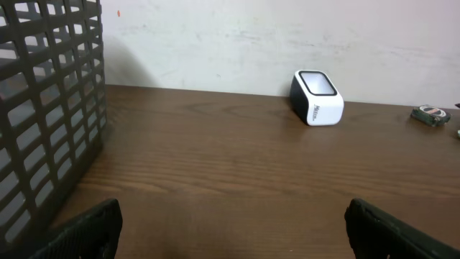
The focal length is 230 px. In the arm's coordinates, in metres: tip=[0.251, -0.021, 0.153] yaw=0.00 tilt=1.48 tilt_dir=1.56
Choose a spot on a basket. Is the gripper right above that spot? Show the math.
Basket: at (43, 114)
Where the gripper would land: below the picture
Error right in the picture ≈ -0.169 m
Error up in the picture ≈ 0.123 m
Picture right, in the arm's axes = (cos(yaw), sin(yaw)) = (cos(0.00), sin(0.00)) = (1.000, 0.000)
Picture up, in the arm's axes = (-sin(yaw), cos(yaw)) = (0.000, 1.000)
Move = error right * picture right + error up * picture up = -0.169 * (1.000, 0.000) + 0.123 * (0.000, 1.000) = (-0.169, 0.123) m
Target = tip + move = (0.251, -0.021) + (-0.169, 0.123) = (0.082, 0.102) m
Distance to move = sqrt((-0.169)^2 + 0.123^2) = 0.209 m
Lined up (within 0.02 m)? 0.209 >= 0.02, so no
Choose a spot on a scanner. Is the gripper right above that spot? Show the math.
Scanner: at (317, 97)
Where the gripper would land: below the picture
Error right in the picture ≈ 0.189 m
Error up in the picture ≈ 0.384 m
Picture right, in the arm's axes = (cos(yaw), sin(yaw)) = (cos(0.00), sin(0.00)) = (1.000, 0.000)
Picture up, in the arm's axes = (-sin(yaw), cos(yaw)) = (0.000, 1.000)
Move = error right * picture right + error up * picture up = 0.189 * (1.000, 0.000) + 0.384 * (0.000, 1.000) = (0.189, 0.384) m
Target = tip + move = (0.251, -0.021) + (0.189, 0.384) = (0.440, 0.363) m
Distance to move = sqrt(0.189^2 + 0.384^2) = 0.428 m
Lined up (within 0.02 m)? 0.428 >= 0.02, so no
